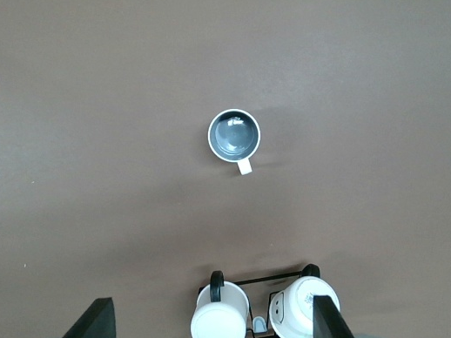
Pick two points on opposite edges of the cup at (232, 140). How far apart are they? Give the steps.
Actual span ≈ 8.8 cm
Edges: (227, 160), (241, 110)
Apparent span = sqrt((241 - 227)^2 + (160 - 110)^2) = 52 px
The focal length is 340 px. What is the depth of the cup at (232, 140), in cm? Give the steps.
Depth = focal length * actual span / apparent span = 340 * 8.8 / 52 = 57.5 cm
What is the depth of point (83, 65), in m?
0.604
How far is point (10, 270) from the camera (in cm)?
67.2
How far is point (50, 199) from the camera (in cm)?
64.7
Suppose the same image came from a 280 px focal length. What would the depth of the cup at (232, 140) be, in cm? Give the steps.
Depth = focal length * actual span / apparent span = 280 * 8.8 / 52 = 47.4 cm
